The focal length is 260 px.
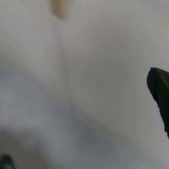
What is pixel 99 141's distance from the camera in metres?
0.824

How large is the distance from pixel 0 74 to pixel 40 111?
0.695 ft

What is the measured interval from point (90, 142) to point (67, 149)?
0.074 meters

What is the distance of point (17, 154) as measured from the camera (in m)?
0.810

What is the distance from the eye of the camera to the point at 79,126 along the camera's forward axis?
2.765 feet

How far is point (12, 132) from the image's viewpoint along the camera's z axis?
0.838 metres

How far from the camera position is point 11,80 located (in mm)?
912

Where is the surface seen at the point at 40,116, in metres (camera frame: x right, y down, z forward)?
(-0.146, 0.107, 0.856)

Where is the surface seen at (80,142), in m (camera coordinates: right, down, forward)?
(-0.013, 0.179, 0.822)

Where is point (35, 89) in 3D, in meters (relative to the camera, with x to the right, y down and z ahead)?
(-0.170, 0.018, 0.895)

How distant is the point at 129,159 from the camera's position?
2.635 ft

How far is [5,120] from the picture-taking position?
0.854m

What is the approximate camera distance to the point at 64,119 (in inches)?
33.56

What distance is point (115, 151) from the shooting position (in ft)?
2.655
